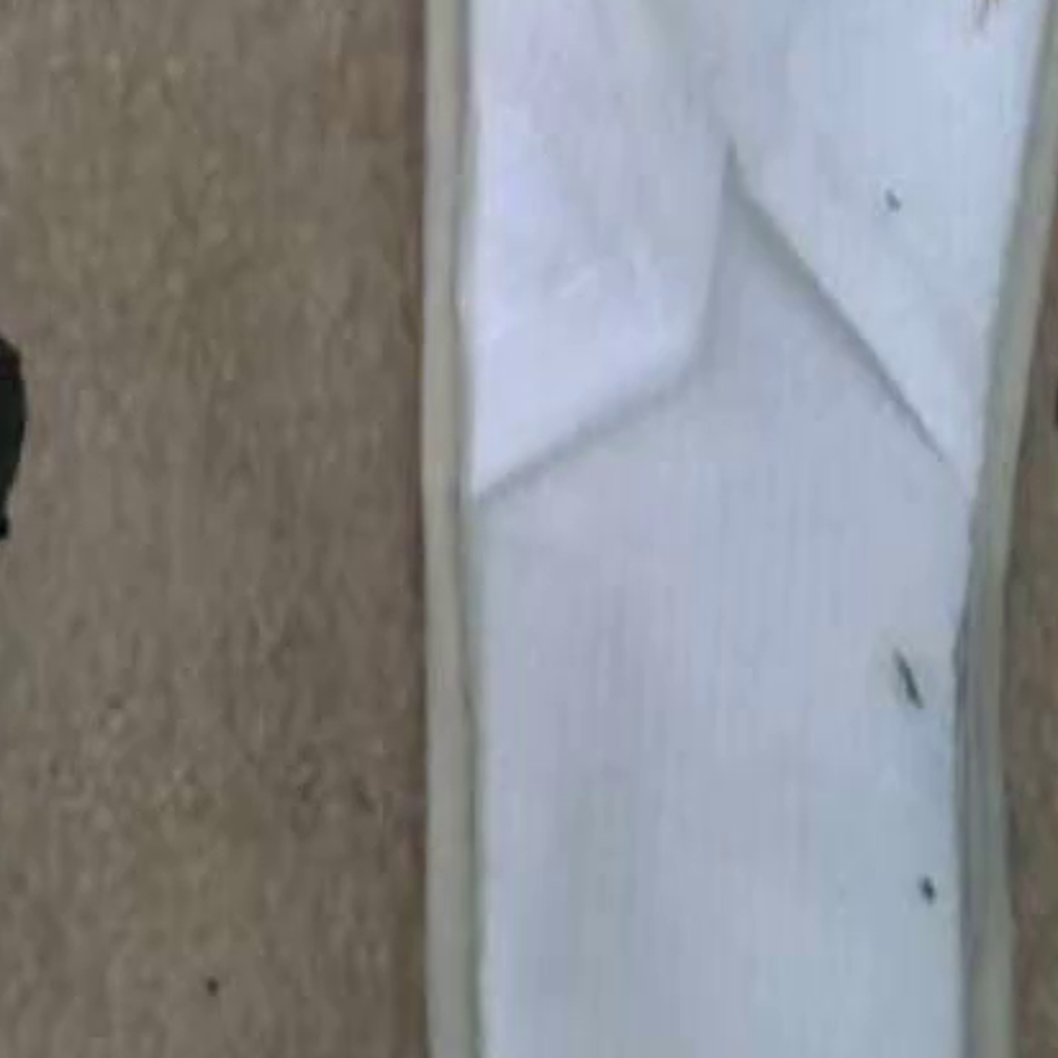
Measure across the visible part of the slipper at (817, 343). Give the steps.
Actual size ≈ 9.7 cm
Edge pixels: (422, 330), (1030, 351)
Size in the image = √((1030 - 422)² + (351 - 330)²) = 608 px
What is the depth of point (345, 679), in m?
0.189
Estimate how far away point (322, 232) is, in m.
0.198
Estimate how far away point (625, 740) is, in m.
0.168
